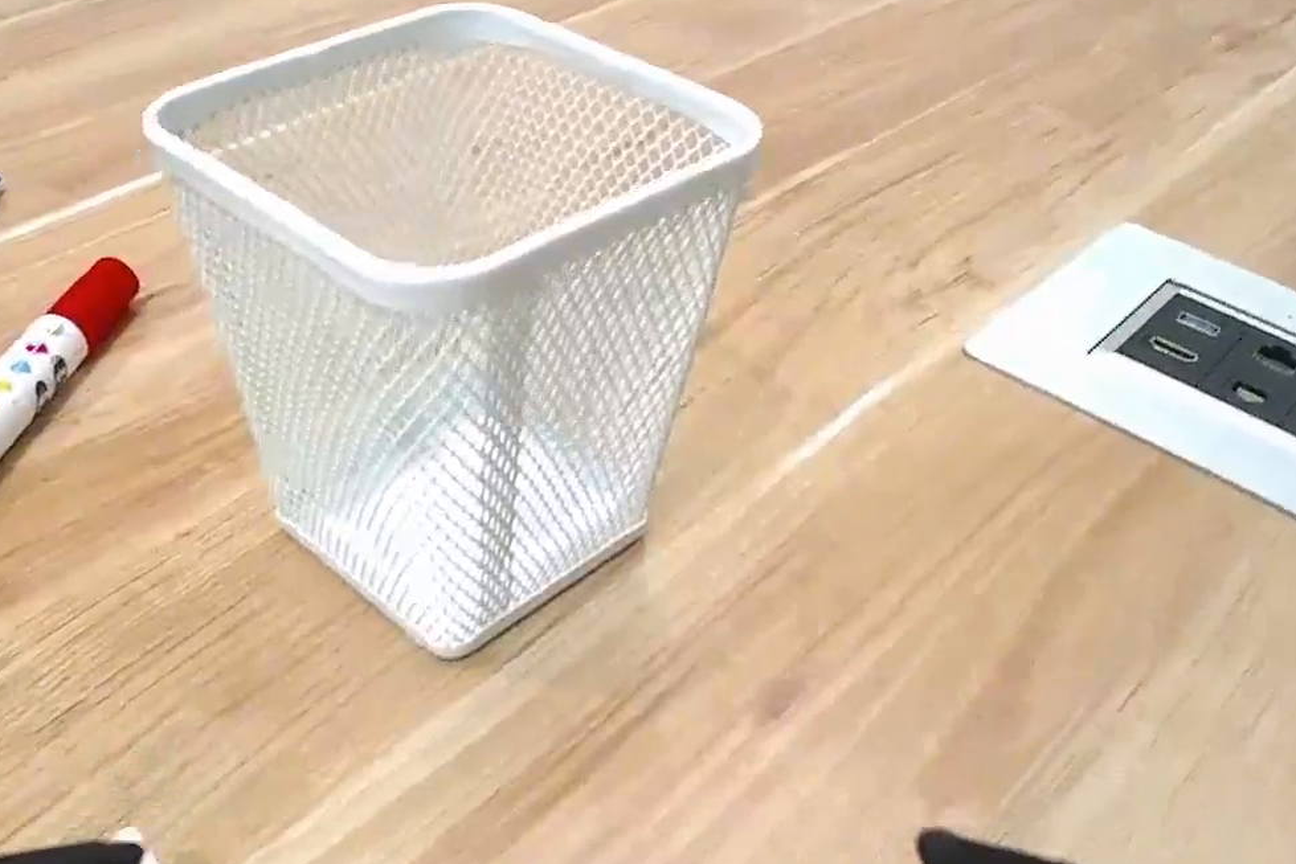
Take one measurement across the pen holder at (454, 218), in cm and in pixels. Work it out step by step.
Real size ≈ 13.2 cm
Opposite edges: (412, 15), (601, 559)
Apparent size = √((601 − 412)² + (559 − 15)²) = 576 px
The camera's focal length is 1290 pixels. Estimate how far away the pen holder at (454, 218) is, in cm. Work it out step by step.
Depth = focal length × real size ÷ apparent size = 1290 × 13.2 ÷ 576 = 29.6 cm
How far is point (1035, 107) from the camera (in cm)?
53.0
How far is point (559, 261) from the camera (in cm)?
22.3
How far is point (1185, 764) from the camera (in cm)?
27.2
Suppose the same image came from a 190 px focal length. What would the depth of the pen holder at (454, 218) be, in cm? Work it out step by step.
Depth = focal length × real size ÷ apparent size = 190 × 13.2 ÷ 576 = 4.4 cm
